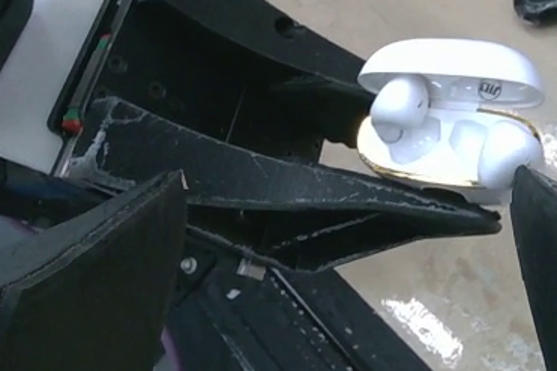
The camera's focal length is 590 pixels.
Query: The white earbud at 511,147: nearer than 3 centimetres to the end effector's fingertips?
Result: no
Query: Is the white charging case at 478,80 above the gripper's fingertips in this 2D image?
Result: yes
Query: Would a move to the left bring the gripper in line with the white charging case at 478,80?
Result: no
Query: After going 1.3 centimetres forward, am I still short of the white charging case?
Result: yes
